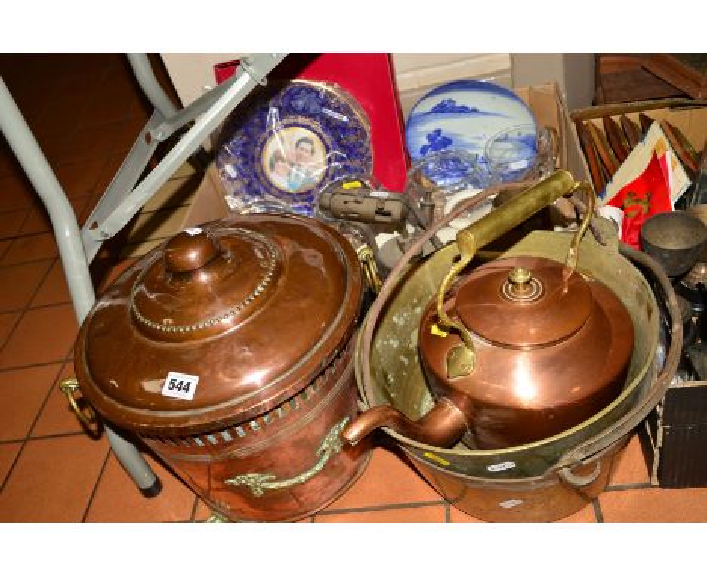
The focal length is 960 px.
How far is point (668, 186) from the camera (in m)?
1.438
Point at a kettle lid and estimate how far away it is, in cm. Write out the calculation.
Location: (524, 302)
Opposite edges: (456, 302), (592, 301)
Size in pixels = sqrt((592 - 456)^2 + (302 - 301)^2) = 136 px
Actual size: about 15.4 cm
Distance = focal length * actual size / size in pixels = 960 * 15.4 / 136 = 108.7 cm
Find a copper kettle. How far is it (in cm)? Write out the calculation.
Location: (515, 340)
Opposite edges: (440, 446), (591, 192)
Size in pixels = sqrt((591 - 440)^2 + (446 - 192)^2) = 295 px
Actual size: about 33.4 cm
Distance = focal length * actual size / size in pixels = 960 * 33.4 / 295 = 108.7 cm
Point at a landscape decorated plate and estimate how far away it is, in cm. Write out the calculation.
Location: (466, 118)
Opposite edges: (405, 129), (527, 107)
Size in pixels = sqrt((527 - 405)^2 + (129 - 107)^2) = 124 px
Actual size: about 22.2 cm
Distance = focal length * actual size / size in pixels = 960 * 22.2 / 124 = 171.9 cm
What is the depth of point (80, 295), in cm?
131.2
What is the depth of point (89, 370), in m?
1.206
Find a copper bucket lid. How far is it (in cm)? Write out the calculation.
Location: (219, 323)
Opposite edges: (83, 390), (355, 257)
Size in pixels = sqrt((355 - 83)^2 + (390 - 257)^2) = 303 px
Actual size: about 37.0 cm
Distance = focal length * actual size / size in pixels = 960 * 37.0 / 303 = 117.2 cm
